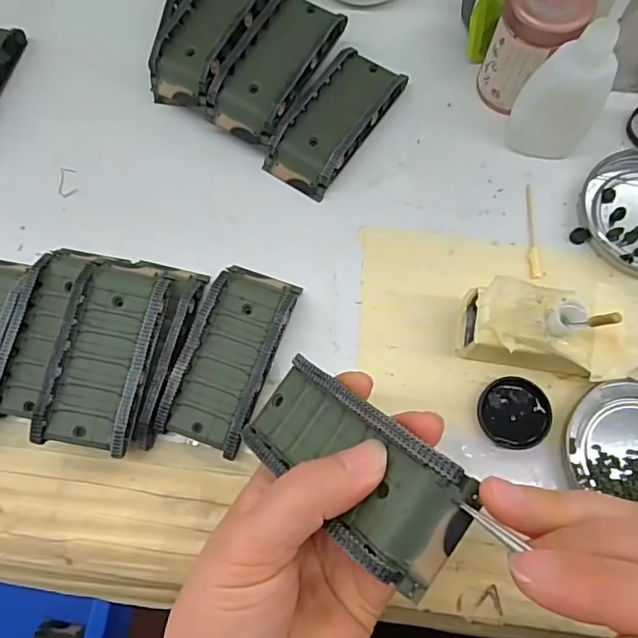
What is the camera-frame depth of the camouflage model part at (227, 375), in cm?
27.0
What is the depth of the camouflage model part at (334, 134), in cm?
31.1
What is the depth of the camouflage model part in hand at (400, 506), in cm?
18.9
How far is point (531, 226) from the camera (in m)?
0.293
